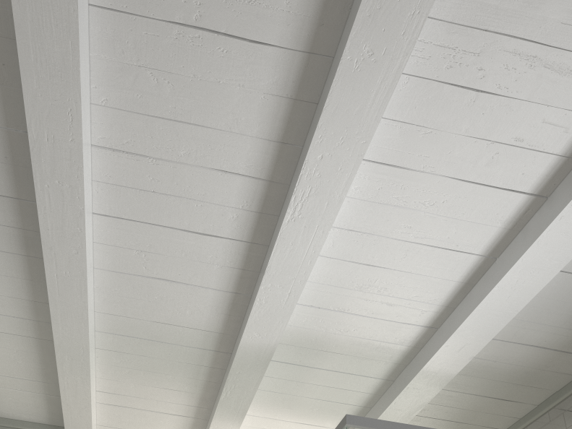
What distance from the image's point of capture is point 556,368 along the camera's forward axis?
307 centimetres

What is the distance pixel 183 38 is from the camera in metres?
1.78

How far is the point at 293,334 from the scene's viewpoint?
9.81ft

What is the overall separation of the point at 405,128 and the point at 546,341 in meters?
1.47

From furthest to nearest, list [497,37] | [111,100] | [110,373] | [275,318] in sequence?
[110,373] → [275,318] → [111,100] → [497,37]

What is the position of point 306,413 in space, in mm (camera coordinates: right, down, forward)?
(120, 1152, 3685)

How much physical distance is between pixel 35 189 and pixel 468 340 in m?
1.84

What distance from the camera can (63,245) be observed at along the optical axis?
2.40m

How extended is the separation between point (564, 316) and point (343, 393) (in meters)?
1.24

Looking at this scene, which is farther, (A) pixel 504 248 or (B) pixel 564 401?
(B) pixel 564 401

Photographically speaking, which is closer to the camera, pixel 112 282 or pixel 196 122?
pixel 196 122

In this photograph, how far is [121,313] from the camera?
295cm

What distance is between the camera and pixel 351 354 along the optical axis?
3.10 m

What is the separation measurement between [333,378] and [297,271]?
3.60 feet

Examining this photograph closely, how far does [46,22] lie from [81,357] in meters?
1.94

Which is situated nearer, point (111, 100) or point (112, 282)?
point (111, 100)

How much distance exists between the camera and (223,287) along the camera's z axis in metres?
2.73

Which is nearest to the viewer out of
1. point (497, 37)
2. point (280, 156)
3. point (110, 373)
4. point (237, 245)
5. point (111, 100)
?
point (497, 37)

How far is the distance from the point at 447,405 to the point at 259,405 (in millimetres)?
1046

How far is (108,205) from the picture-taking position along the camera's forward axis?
92.7 inches

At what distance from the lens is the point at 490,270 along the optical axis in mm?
2486

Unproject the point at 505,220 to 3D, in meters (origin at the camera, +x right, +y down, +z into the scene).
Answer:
(0.78, 0.02, 2.28)

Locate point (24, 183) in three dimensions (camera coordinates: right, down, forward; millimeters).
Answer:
(-945, -111, 2290)
